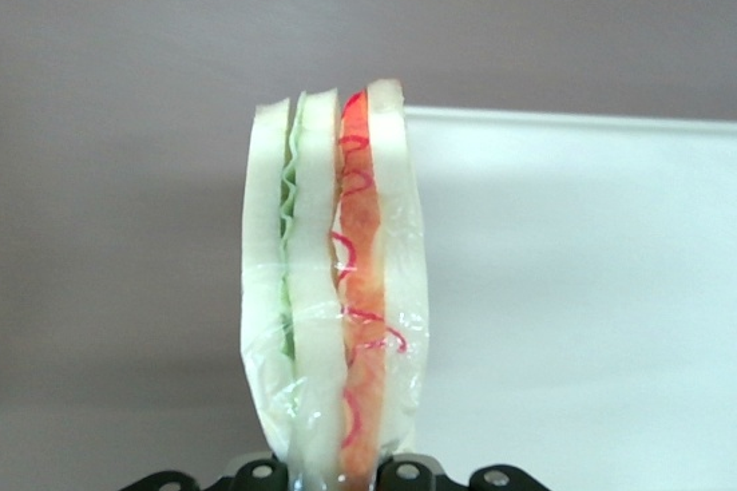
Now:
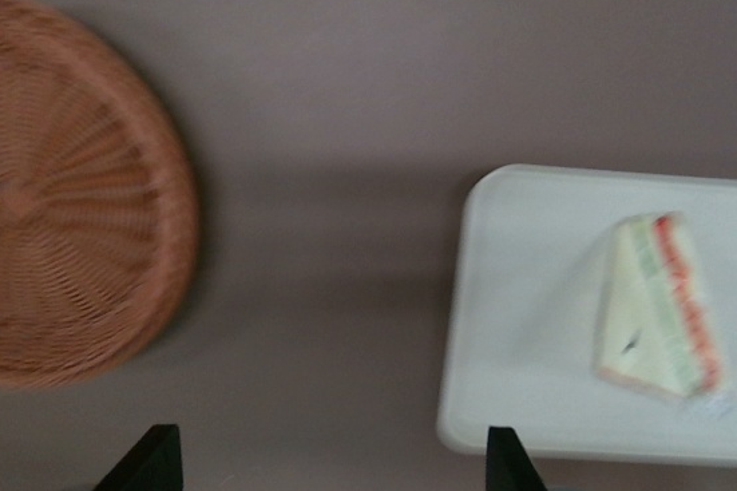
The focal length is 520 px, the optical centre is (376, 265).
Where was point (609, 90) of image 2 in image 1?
out of view
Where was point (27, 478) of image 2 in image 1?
out of view
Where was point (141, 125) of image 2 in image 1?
out of view
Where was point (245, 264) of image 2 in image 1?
out of view
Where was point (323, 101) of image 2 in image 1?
[72, 10]
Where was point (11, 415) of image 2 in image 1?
out of view
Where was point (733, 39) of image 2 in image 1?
out of view
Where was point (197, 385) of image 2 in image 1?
out of view
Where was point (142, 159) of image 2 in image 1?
out of view
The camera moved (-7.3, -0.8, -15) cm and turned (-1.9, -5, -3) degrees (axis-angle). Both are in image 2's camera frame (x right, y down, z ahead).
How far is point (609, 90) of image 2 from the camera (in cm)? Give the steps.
In image 1: out of view, so can't triangulate
Depth ≈ 39.6 cm
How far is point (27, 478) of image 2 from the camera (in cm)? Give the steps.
In image 1: out of view, so can't triangulate
Depth ≈ 51.1 cm
